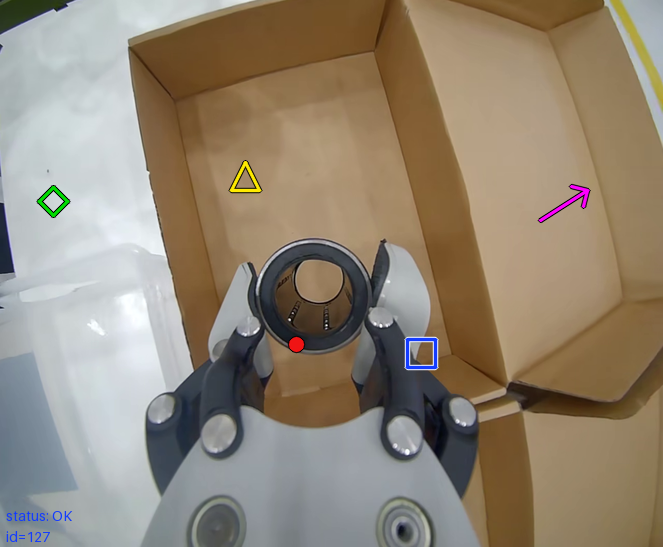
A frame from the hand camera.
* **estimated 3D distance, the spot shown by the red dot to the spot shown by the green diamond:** 31.9cm
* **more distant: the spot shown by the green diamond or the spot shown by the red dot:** the spot shown by the green diamond
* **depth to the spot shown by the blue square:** 23.0cm
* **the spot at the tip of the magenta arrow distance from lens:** 21.6cm
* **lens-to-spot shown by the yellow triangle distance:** 23.3cm
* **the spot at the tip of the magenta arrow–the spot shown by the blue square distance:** 22.6cm
